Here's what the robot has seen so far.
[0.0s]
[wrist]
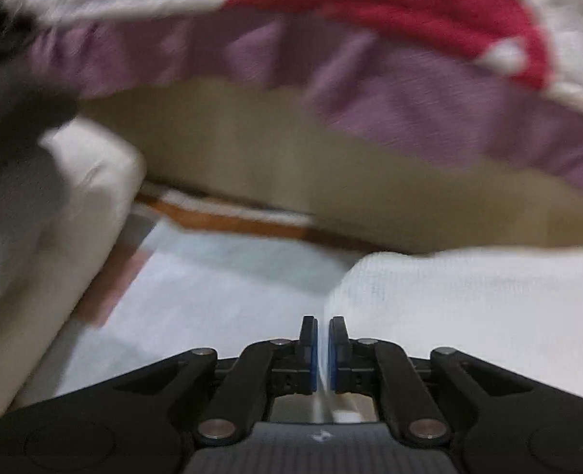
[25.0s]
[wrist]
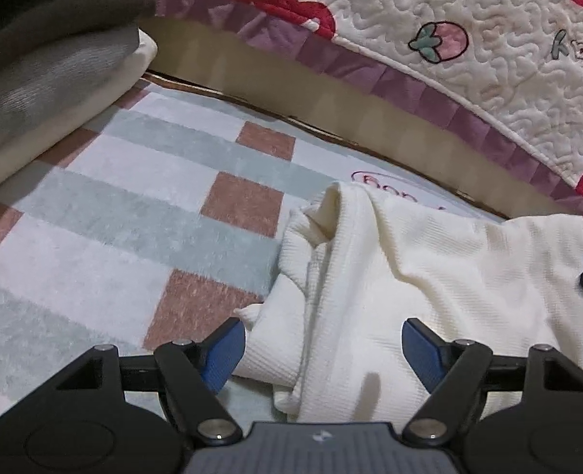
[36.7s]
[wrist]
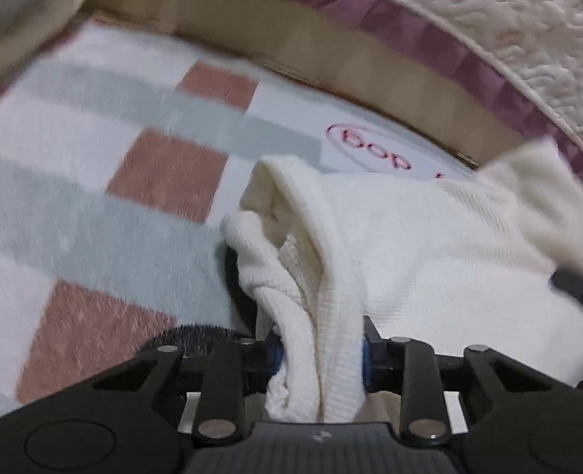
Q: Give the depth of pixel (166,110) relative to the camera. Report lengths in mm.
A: approx. 268 mm
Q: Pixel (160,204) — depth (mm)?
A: approx. 214 mm
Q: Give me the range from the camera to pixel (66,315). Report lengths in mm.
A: approx. 152 mm
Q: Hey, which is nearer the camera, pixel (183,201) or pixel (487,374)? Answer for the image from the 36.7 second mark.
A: pixel (487,374)
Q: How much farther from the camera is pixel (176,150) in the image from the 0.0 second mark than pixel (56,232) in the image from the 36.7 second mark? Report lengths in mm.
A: 84 mm
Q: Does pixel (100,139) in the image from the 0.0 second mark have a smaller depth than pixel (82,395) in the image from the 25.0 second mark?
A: no
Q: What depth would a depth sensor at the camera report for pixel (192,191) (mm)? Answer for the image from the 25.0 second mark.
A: approx. 317 mm
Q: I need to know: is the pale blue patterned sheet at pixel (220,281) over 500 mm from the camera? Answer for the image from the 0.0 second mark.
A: no
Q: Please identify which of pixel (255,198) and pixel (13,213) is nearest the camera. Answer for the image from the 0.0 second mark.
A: pixel (13,213)
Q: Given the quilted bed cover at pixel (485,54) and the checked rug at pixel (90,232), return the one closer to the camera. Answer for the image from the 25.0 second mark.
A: the checked rug
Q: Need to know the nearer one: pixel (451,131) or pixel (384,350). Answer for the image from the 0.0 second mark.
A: pixel (384,350)
